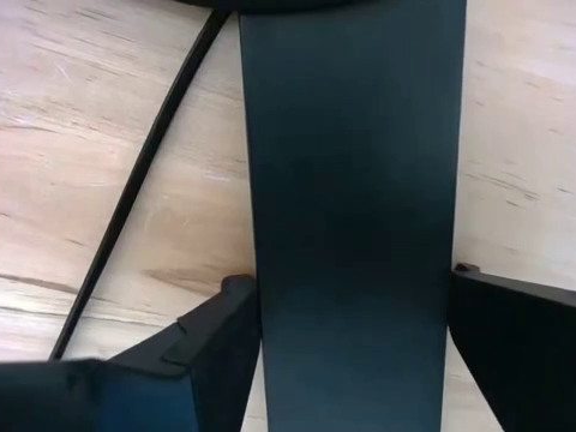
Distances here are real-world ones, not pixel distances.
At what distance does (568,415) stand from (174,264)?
3.35 inches

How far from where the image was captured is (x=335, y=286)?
8.9 centimetres

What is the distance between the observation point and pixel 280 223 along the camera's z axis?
3.41 inches

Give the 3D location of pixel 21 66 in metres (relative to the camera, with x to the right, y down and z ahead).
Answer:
(-0.056, -0.031, 0.086)

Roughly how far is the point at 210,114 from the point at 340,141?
0.096ft

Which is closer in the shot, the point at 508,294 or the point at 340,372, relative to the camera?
the point at 508,294

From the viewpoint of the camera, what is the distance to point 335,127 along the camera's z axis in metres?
0.080

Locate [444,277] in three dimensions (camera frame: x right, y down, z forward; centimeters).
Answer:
(3.6, 1.4, 8.8)

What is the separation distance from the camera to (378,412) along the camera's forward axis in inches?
3.86

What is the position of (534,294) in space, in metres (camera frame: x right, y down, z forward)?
(0.043, 0.014, 0.065)

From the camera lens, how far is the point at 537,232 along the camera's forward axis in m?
0.092

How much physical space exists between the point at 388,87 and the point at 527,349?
56 mm

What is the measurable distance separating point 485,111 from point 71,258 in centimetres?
10.4

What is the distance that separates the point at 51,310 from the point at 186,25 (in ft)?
0.253

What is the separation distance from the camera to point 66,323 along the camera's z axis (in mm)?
103

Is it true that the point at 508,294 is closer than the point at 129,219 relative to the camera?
Yes

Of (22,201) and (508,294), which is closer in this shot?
(508,294)

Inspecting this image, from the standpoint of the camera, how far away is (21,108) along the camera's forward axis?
8.8 centimetres

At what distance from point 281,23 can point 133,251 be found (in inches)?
2.45

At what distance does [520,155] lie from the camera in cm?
8.7

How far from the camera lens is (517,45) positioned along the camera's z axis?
0.263 ft
